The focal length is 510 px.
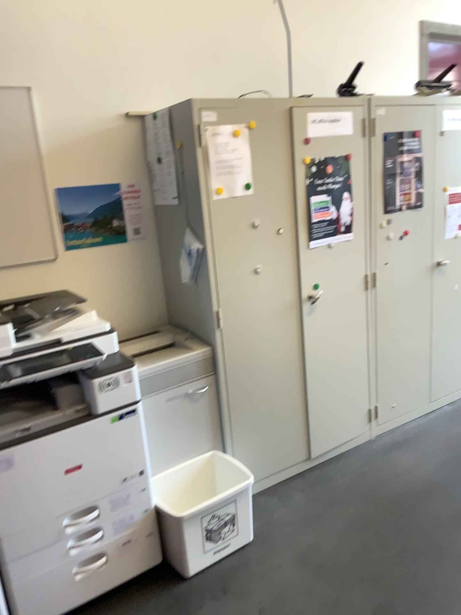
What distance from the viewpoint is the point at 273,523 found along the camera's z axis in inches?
93.0

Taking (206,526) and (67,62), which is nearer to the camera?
(206,526)

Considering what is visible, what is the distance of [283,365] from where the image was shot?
8.45 ft

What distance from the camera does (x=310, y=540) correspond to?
2238mm

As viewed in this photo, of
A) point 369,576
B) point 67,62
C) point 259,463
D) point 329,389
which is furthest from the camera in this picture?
point 329,389

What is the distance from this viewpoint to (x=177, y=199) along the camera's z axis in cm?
233

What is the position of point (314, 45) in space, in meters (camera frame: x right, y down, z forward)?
(0.51, -1.51, 3.03)

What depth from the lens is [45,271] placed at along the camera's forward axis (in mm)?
2369

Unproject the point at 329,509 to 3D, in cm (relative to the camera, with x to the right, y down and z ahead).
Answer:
(48, 100, 244)

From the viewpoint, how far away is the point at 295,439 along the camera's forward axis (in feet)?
8.89

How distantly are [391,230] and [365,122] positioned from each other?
617 millimetres

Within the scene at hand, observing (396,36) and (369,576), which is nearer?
(369,576)

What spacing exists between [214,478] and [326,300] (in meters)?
1.05

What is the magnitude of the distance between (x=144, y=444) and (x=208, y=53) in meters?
1.98

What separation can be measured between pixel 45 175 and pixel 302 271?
128 cm

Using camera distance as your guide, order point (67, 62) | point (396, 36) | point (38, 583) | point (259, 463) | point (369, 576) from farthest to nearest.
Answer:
point (396, 36) > point (259, 463) > point (67, 62) > point (369, 576) > point (38, 583)

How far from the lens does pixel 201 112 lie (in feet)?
6.97

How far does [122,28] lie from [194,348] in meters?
1.53

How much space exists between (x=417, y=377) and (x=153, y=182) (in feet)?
6.62

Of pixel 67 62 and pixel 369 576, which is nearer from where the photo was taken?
pixel 369 576

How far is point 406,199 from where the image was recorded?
2.91 metres

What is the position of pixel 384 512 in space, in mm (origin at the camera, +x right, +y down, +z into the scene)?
(724, 986, 2385)

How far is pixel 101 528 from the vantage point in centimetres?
194
